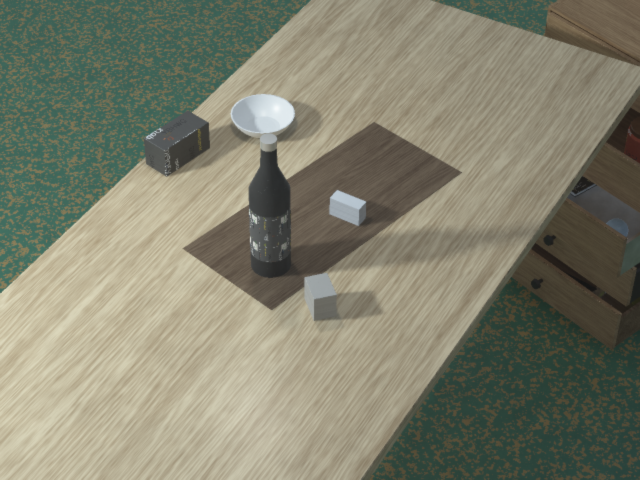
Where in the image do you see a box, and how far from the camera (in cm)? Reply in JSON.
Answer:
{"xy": [177, 143], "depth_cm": 298.2}

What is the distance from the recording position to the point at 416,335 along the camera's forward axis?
8.807 feet

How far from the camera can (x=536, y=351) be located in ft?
12.137

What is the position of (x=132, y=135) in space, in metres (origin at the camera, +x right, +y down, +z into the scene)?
(-0.543, -0.303, 4.324)

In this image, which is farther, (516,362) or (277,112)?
(516,362)

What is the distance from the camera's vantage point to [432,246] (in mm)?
2860

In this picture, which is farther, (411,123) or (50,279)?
(411,123)

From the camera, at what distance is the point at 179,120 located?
119.42 inches

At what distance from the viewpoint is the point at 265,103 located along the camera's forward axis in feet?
10.339

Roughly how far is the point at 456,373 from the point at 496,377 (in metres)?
0.097

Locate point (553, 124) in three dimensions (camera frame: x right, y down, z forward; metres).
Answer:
(0.491, -0.243, 3.143)

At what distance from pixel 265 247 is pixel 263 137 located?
0.228 m

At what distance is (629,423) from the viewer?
11.577 ft

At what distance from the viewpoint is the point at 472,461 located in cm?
344.1

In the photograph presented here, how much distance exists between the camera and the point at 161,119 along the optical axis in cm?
438.0

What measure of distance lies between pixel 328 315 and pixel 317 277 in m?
0.072

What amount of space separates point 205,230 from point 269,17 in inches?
79.20

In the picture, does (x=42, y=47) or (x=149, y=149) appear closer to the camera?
(x=149, y=149)

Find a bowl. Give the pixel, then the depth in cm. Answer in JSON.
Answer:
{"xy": [262, 115], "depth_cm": 315.0}
